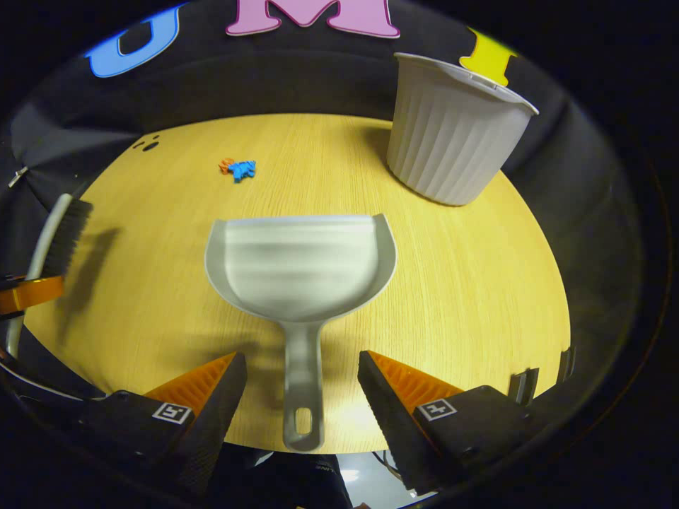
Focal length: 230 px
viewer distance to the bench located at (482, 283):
270 millimeters
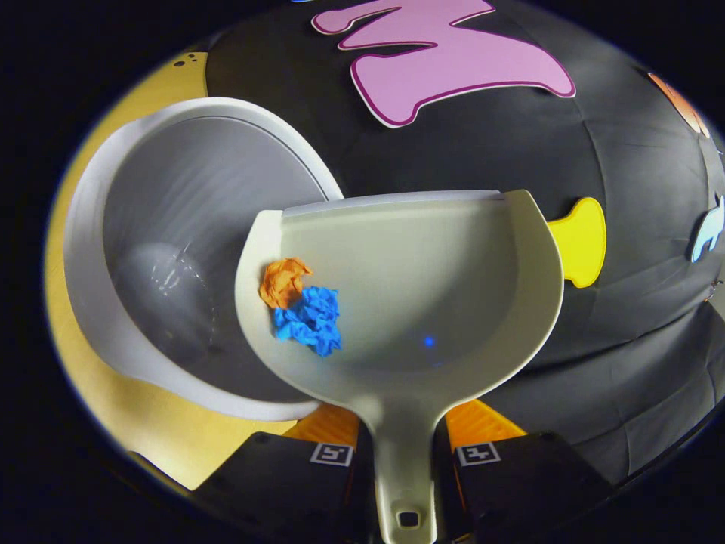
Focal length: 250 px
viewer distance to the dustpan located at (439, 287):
162 millimeters
